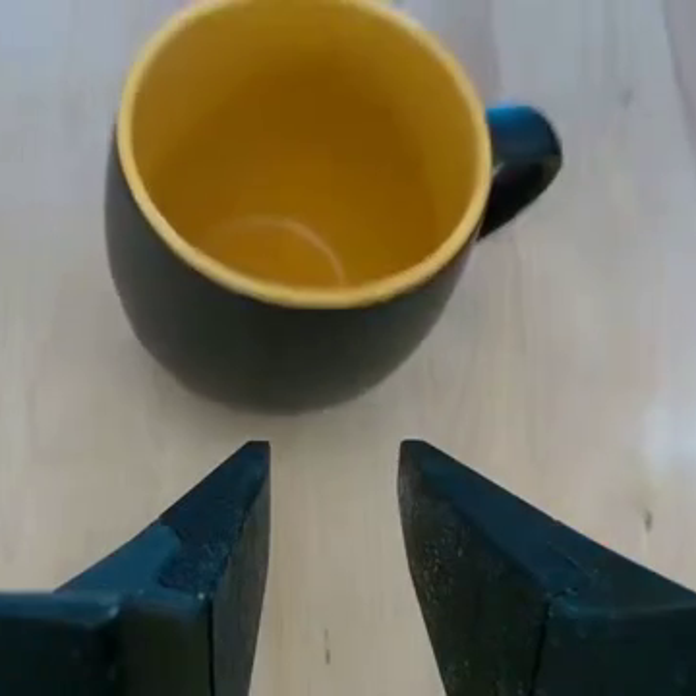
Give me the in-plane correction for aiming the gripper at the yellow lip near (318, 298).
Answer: Left by 0.001 metres, up by 0.022 metres.
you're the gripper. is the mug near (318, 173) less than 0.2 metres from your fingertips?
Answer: Yes.
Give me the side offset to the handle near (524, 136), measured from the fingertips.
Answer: Right by 0.058 metres.
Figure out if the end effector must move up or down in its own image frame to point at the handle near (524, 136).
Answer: Up.
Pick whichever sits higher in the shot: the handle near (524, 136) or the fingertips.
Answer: The handle near (524, 136).
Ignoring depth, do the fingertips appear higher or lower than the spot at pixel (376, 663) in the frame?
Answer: Higher.
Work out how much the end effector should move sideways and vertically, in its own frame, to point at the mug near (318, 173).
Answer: Right by 0.003 metres, up by 0.042 metres.
